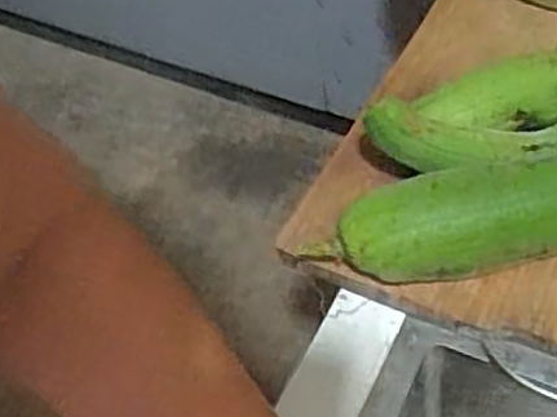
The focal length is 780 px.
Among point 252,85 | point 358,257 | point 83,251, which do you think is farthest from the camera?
point 252,85

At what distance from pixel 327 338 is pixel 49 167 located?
0.813 feet

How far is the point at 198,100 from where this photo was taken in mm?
1741

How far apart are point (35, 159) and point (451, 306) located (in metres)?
0.292

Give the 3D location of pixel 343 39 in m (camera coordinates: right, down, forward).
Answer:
(0.117, -0.301, 1.360)

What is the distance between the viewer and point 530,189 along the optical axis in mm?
485

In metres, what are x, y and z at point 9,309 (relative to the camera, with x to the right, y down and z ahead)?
(-0.117, 0.044, 0.378)

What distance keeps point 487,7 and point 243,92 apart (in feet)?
3.248

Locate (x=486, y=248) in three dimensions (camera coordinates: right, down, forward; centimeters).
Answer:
(13.3, 2.5, 48.4)

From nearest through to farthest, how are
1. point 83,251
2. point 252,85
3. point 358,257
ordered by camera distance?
point 83,251, point 358,257, point 252,85

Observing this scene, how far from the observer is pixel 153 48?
1.653m

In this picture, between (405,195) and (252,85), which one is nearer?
(405,195)

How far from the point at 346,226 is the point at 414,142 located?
0.075 m

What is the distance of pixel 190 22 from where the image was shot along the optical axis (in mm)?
1541

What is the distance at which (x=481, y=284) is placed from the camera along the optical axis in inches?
21.05

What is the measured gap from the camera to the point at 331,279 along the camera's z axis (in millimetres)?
561

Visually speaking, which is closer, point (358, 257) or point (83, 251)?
point (83, 251)

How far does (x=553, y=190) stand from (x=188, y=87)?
52.37 inches

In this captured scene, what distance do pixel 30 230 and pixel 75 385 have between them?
0.246 ft

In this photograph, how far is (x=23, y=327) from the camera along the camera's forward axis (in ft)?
1.250

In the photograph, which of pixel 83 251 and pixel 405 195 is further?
pixel 405 195

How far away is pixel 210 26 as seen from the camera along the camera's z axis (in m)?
1.529

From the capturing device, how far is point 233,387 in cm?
37.9
